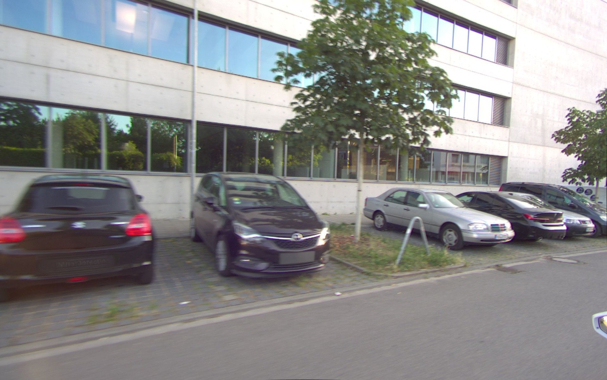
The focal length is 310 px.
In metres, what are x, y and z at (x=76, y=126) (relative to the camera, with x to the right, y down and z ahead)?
(-15.20, -4.18, 20.67)

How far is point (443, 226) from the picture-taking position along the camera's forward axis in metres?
8.08

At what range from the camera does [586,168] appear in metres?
13.0

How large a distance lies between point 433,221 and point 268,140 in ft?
98.8

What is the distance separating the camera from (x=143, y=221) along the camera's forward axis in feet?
13.8

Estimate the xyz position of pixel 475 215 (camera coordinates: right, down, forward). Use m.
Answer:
(4.24, 0.55, 7.77)

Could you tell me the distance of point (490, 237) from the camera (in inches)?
295

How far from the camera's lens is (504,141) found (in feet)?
63.7

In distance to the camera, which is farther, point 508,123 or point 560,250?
point 508,123

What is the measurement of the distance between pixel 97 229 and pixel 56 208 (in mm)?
506

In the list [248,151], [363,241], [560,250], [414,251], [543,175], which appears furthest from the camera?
[543,175]

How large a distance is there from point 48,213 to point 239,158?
12.3m

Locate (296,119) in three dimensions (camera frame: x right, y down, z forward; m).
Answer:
(-0.23, -1.71, 7.65)

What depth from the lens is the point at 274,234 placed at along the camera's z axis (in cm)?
456

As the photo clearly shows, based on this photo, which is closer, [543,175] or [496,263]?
[496,263]

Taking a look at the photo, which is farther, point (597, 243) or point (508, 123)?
point (508, 123)

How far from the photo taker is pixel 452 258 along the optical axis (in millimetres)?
6608

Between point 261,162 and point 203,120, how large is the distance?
2338 centimetres

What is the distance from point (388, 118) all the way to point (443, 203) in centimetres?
293

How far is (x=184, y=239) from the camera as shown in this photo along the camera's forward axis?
289 inches

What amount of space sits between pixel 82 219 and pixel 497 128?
2132 cm

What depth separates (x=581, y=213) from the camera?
1056 cm

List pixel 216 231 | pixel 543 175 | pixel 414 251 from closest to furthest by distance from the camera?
pixel 216 231 < pixel 414 251 < pixel 543 175
